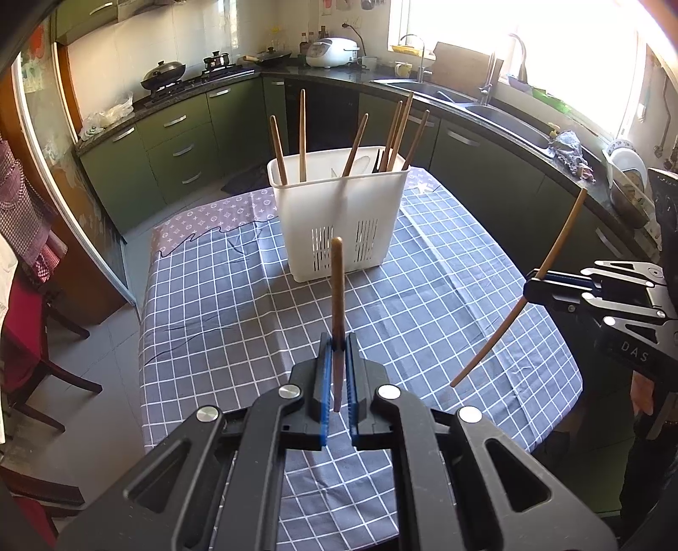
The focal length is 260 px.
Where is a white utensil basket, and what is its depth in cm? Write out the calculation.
Pixel: (339, 212)
Edge pixels: (279, 222), (402, 196)
Size in pixels = √((402 - 279)² + (222 - 196)²) = 126 px
Actual size ≈ 13.5 cm
Distance = focal length · actual size / size in pixels = 260 · 13.5 / 126 = 27.9 cm
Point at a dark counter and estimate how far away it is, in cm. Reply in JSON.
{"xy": [517, 111], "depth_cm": 83.6}
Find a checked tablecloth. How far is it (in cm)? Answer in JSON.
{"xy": [254, 305], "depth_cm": 32.9}
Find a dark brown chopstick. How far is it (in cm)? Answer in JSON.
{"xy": [337, 288], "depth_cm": 10.9}
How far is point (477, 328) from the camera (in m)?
0.311
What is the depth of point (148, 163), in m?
1.184
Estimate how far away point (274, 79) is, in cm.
123.1
